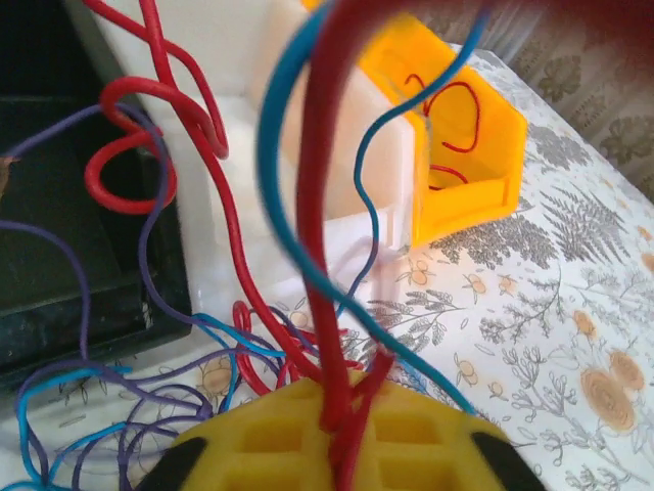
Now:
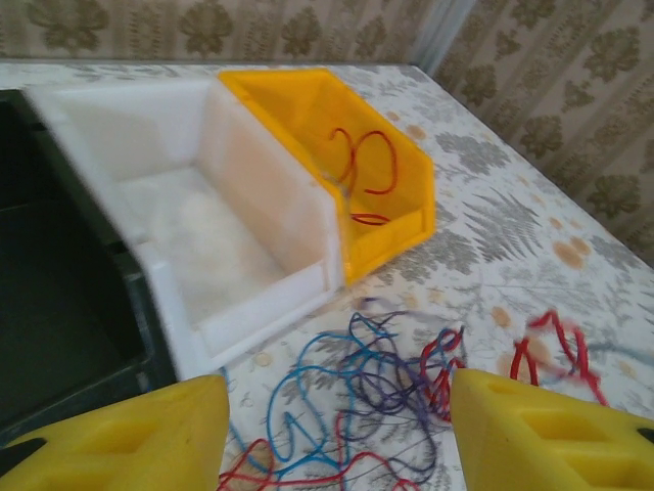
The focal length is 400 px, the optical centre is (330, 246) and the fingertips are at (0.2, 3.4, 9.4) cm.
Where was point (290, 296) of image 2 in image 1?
[346, 240]
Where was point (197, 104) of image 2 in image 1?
[258, 17]
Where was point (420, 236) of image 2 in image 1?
[499, 210]
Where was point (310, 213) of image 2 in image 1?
[383, 144]
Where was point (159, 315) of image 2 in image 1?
[178, 216]
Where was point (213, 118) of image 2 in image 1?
[273, 34]
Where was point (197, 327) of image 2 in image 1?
[224, 247]
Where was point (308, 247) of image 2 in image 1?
[373, 189]
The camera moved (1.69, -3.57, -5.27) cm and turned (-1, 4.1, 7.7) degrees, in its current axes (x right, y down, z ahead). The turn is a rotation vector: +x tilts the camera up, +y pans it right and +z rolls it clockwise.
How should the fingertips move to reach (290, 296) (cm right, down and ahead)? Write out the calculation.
Match in image 1: (346, 240)
Lens distortion: small
Corrected for the turn = (346, 240) rotated by (1, -4.1, -7.7) degrees = (316, 233)
Parallax in y = 233 - 296 = -63 px
Pixels from centre = 233 - 246 = -13 px
Depth = (focal length × move down - pixels from centre × move ahead) / parallax = (400 × (-3.57) - (-13) × (-5.27)) / (-63) = (-1428 - 68.51) / (-63) = -1496.51 / (-63) = 23.8 cm
Right of the camera = (x - centre x) × depth / focal length = (290 - 330) × 23.8 / 400 = -2.4 cm
Down from the camera = (y - centre y) × depth / focal length = (296 - 246) × 23.8 / 400 = 3.0 cm
Offset = (right, down, depth) - fingertips = (-2.4, 3.0, 23.8) - (0.2, 3.4, 9.4) = (-2.6, -0.4, 14.4) cm
Is that point where the fingertips would close? no
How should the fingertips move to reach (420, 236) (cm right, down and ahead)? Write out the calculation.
Match in image 1: (499, 210)
Lens distortion: small
Corrected for the turn = (499, 210) rotated by (1, -4.1, -7.7) degrees = (460, 184)
Parallax in y = 184 - 236 = -52 px
Pixels from centre = 184 - 246 = -62 px
Depth = (focal length × move down - pixels from centre × move ahead) / parallax = (400 × (-3.57) - (-62) × (-5.27)) / (-52) = (-1428 - 326.74) / (-52) = -1754.74 / (-52) = 33.7 cm
Right of the camera = (x - centre x) × depth / focal length = (420 - 330) × 33.7 / 400 = 7.6 cm
Down from the camera = (y - centre y) × depth / focal length = (236 - 246) × 33.7 / 400 = -0.8 cm
Offset = (right, down, depth) - fingertips = (7.6, -0.8, 33.7) - (0.2, 3.4, 9.4) = (7.4, -4.2, 24.3) cm
Is that point where the fingertips would close? no
